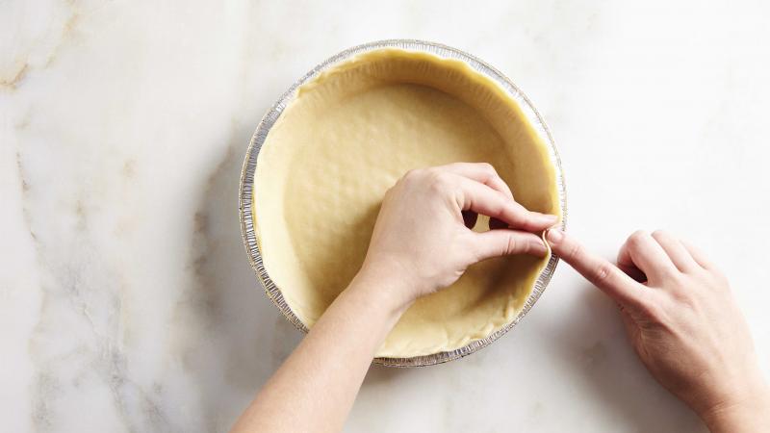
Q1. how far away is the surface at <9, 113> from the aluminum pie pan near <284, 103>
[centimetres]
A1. 24.8

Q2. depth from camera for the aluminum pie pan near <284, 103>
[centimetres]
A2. 60.4

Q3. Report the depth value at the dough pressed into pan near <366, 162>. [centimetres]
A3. 58.9

